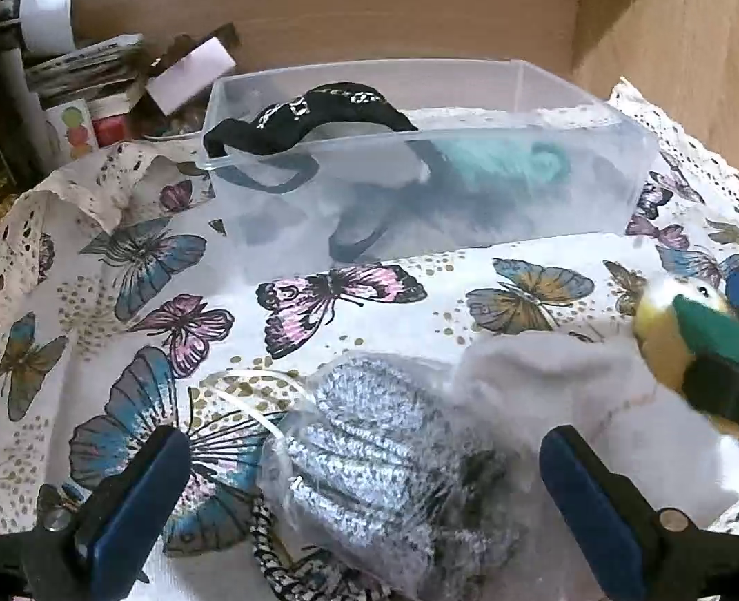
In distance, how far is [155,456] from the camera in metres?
0.085

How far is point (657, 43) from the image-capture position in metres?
0.318

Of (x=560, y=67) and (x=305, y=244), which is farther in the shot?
(x=560, y=67)

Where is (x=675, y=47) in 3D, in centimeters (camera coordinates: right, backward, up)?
(32.2, -29.9, 26.8)

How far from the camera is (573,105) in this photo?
26.4 centimetres

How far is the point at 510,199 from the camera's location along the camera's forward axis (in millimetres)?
212

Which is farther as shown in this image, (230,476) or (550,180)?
(550,180)

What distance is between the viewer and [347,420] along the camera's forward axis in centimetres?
11.7

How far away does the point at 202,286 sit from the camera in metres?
0.202

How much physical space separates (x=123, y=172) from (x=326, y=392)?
226mm

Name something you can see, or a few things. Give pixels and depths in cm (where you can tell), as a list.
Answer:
- black patterned band [324, 106]
- white cloth [559, 375]: 12.3 cm
- butterfly-print cloth [338, 292]: 20.0 cm
- clear bag [386, 465]
- clear plastic box [573, 92]
- black-and-white scrunchie [310, 582]: 10.1 cm

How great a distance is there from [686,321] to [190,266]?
0.749 feet

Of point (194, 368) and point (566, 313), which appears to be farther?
point (566, 313)

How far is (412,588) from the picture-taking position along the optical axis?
8.6 cm

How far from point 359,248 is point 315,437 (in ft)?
0.381

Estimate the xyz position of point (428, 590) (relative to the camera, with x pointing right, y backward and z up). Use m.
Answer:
(0.014, -0.084, -0.070)

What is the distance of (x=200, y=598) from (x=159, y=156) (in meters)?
0.265

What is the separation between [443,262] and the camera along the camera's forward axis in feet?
0.719
